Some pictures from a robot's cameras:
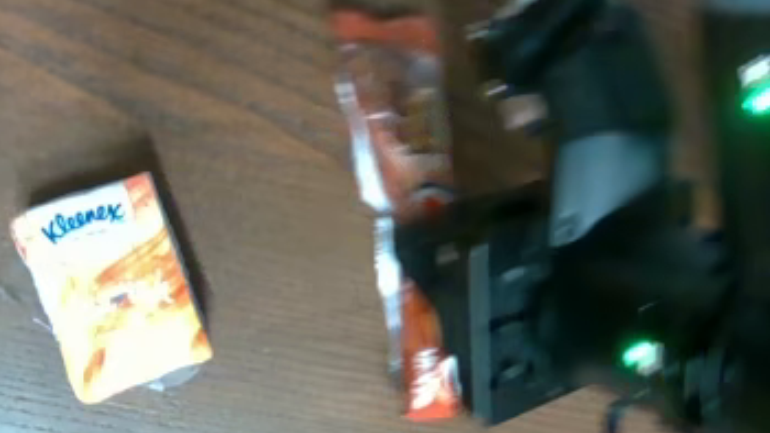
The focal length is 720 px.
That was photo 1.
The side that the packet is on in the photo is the left.
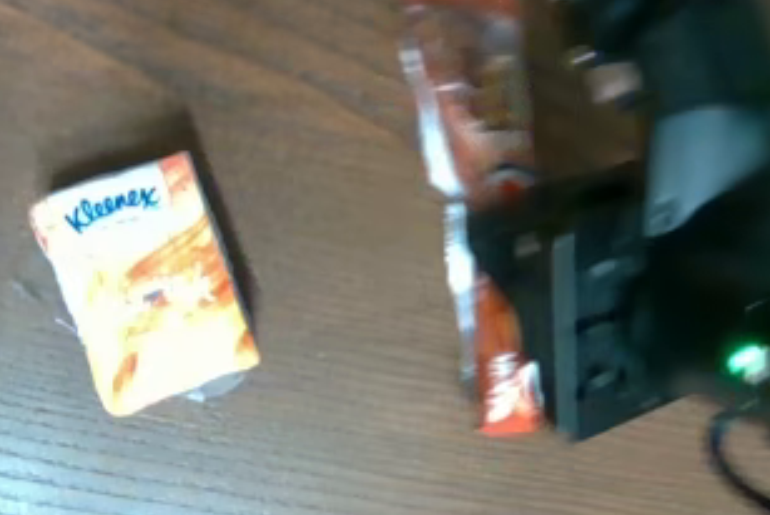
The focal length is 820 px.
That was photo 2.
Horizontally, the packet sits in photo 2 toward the left.
